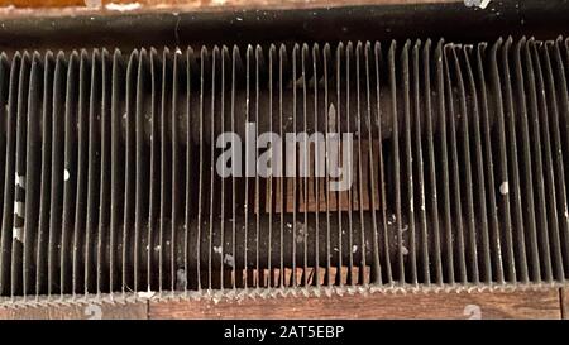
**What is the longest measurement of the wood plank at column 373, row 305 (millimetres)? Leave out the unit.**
230

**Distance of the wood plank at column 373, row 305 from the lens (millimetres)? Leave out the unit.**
686

